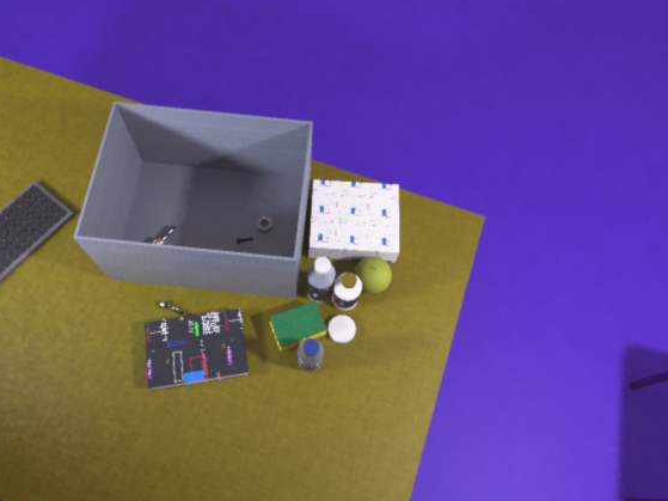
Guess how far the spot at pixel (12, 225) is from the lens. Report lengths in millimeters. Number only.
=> 1198
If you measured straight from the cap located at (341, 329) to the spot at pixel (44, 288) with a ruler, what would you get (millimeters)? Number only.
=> 634
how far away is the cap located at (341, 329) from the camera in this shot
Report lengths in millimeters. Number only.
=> 1161
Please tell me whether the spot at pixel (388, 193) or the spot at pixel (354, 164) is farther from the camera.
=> spot at pixel (354, 164)
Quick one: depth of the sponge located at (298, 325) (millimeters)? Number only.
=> 1130
